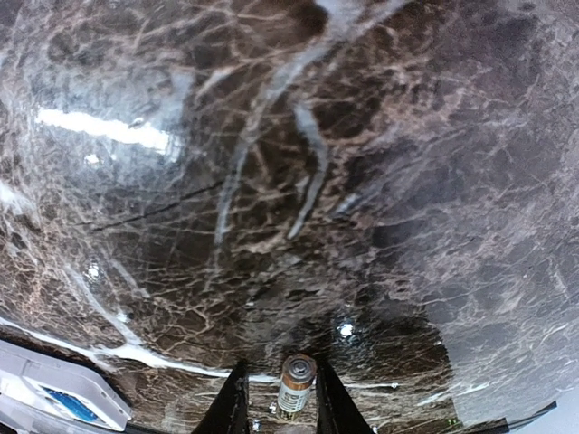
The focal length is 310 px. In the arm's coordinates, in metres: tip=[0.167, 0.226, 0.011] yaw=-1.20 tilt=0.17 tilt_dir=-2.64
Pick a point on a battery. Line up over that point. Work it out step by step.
Battery: at (298, 371)
Going straight down, the gripper lands at: (282, 374)
Offset right in the picture: about 0.005 m
Offset up in the picture: about 0.009 m
Picture right, in the arm's axes = (cos(yaw), sin(yaw)) = (cos(-1.20), sin(-1.20)) = (0.362, -0.932)
Picture up, in the arm's axes = (-sin(yaw), cos(yaw)) = (0.932, 0.362)
Move = offset right * picture right + offset up * picture up = 0.005 * (0.362, -0.932) + 0.009 * (0.932, 0.362) = (0.010, -0.001) m
Goal = tip + move = (0.167, 0.226) + (0.010, -0.001) = (0.177, 0.225) m
Distance to move = sqrt(0.010^2 + (-0.001)^2) = 0.010 m
Lined up before the move (within 0.02 m)? 0.010 < 0.02, so yes
